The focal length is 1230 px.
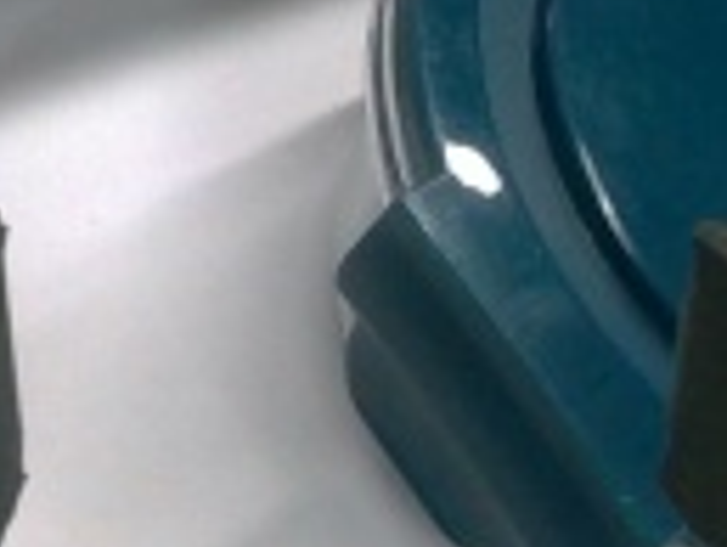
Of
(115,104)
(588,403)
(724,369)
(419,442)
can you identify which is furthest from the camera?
(115,104)

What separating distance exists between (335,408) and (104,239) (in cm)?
4.9

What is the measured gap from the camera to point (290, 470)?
0.198 m

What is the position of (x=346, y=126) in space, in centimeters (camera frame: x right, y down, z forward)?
(-0.4, -2.8, 23.8)

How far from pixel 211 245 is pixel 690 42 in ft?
0.280

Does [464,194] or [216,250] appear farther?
[216,250]

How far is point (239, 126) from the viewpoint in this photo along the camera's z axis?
22.8 centimetres

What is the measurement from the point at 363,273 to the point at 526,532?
1.43 inches

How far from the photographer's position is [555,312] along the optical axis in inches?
5.66

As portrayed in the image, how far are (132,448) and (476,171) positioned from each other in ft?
0.245

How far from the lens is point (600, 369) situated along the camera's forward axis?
14.2cm

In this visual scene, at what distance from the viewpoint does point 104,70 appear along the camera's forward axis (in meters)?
0.223

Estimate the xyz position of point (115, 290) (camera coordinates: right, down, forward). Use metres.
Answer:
(-0.042, 0.003, 0.202)

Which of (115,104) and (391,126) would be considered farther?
(115,104)

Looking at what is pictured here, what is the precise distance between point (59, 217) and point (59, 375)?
0.030 m

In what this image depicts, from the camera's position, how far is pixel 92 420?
0.619 feet

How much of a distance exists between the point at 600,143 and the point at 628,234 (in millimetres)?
13

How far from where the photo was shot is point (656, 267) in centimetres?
15.1

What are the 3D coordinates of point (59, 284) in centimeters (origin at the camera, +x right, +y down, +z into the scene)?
(-5.0, 0.2, 19.8)

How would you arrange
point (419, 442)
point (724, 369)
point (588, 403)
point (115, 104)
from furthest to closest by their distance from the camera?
point (115, 104) > point (419, 442) > point (588, 403) > point (724, 369)

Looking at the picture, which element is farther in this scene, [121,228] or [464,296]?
[121,228]

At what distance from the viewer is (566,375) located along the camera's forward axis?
5.50 inches

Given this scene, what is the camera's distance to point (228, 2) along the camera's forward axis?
24.1 centimetres
